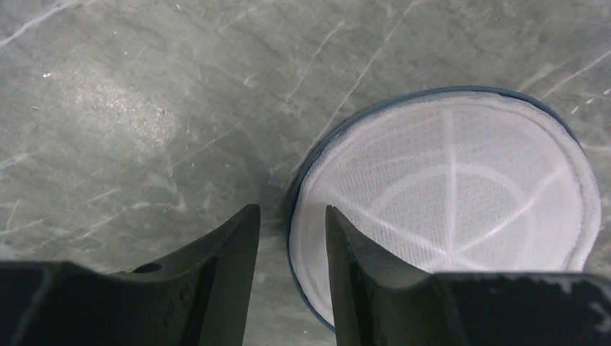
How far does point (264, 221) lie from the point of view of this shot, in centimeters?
16.5 centimeters

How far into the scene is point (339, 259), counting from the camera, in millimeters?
87 millimeters

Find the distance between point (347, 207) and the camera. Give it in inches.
6.0 inches

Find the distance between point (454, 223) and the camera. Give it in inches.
6.1 inches

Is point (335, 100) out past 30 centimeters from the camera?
Nope

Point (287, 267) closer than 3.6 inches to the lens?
Nope

